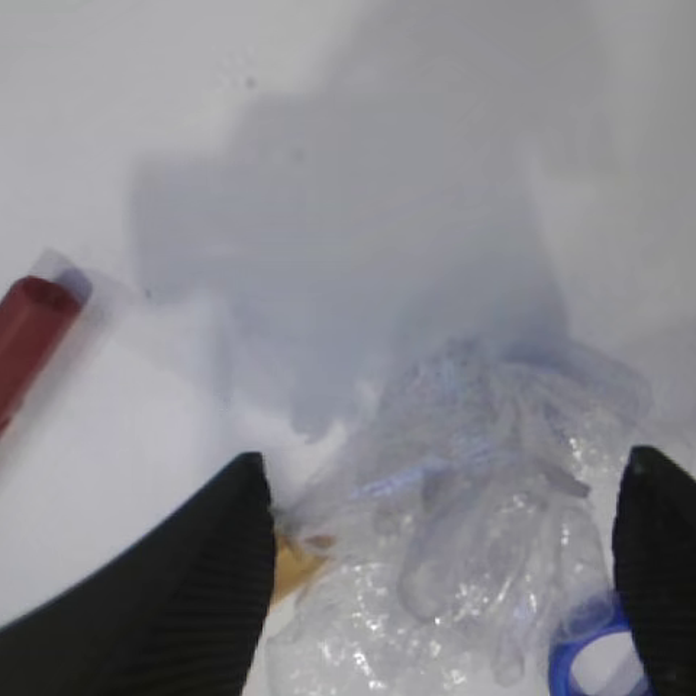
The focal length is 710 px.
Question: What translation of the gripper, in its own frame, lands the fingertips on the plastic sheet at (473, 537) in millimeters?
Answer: right: 7 mm, down: 30 mm, forward: 17 mm

